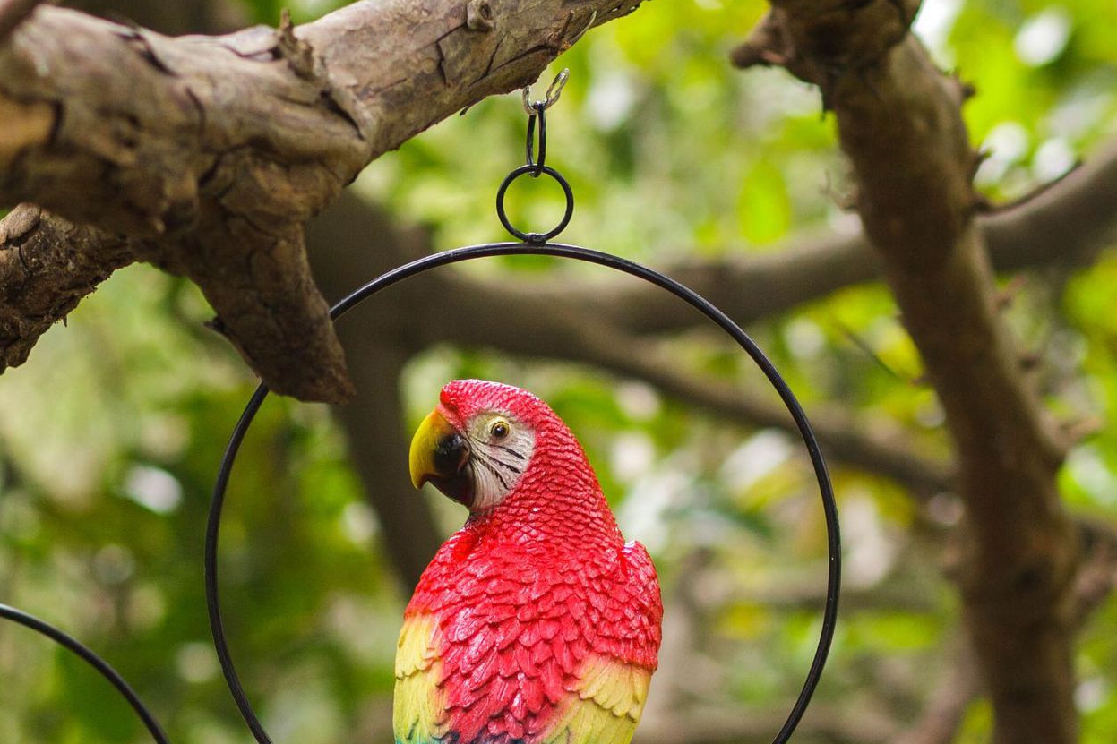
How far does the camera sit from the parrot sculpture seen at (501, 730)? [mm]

The parrot sculpture seen at (501, 730) sits about 757 millimeters away.

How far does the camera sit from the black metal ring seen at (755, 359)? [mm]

The black metal ring seen at (755, 359) sits about 744 millimeters away.

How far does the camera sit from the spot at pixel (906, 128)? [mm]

The spot at pixel (906, 128) sits about 940 millimeters away.

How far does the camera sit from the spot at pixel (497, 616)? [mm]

The spot at pixel (497, 616) sits about 770 millimeters away.

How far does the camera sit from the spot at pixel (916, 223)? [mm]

The spot at pixel (916, 223) sits about 974 millimeters away.

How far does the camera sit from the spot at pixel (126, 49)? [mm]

The spot at pixel (126, 49) sits about 627 millimeters away.

